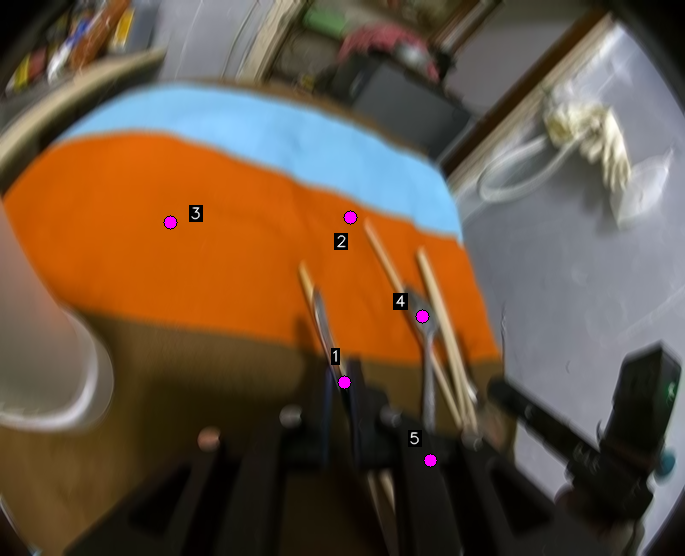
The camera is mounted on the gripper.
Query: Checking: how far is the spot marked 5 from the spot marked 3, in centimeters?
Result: 17.5
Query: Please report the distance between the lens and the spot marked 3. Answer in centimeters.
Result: 13.6
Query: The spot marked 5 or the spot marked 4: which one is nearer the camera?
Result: spot marked 5
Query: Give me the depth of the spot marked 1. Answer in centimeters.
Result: 11.8
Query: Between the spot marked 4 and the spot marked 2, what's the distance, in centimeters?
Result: 10.4
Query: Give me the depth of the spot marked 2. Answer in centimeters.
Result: 22.4
